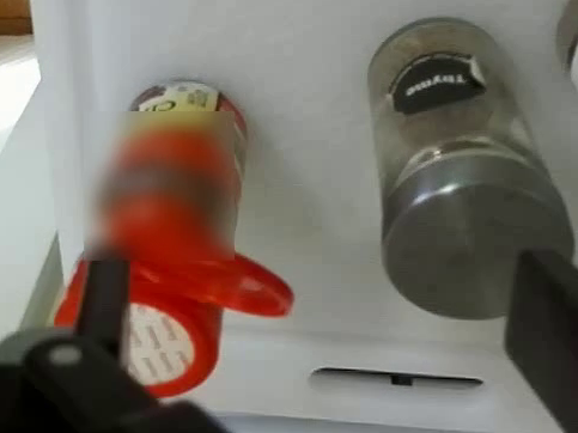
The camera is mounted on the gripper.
[request] Give me the depth of the grey-lidded Thyme bottle located at x=450, y=127. (Unit: cm) Use a full sentence.
[reply] The depth of the grey-lidded Thyme bottle located at x=450, y=127 is 23.0 centimeters.
[request] So how far away from us is pixel x=539, y=85 in this picture? (Unit: cm) Use a full sentence.
[reply] Relative to the camera, pixel x=539, y=85 sits at a depth of 29.9 centimeters.
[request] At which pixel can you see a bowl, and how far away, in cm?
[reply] I can't tell, because I don't see any bowl.
